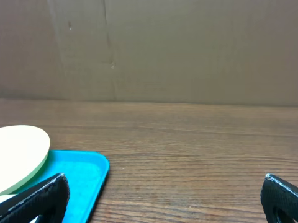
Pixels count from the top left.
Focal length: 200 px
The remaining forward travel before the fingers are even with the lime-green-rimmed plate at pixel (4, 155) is 23 cm.
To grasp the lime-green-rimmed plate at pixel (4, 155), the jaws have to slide left.
